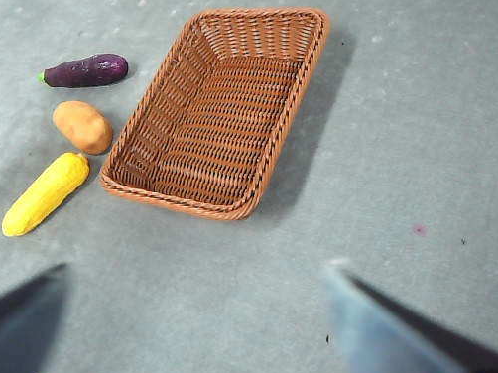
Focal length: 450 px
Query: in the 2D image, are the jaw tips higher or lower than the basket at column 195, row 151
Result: lower
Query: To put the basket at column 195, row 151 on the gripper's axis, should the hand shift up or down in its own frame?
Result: down
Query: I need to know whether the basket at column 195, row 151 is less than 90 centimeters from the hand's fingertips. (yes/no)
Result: yes
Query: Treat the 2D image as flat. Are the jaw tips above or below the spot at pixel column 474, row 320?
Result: above
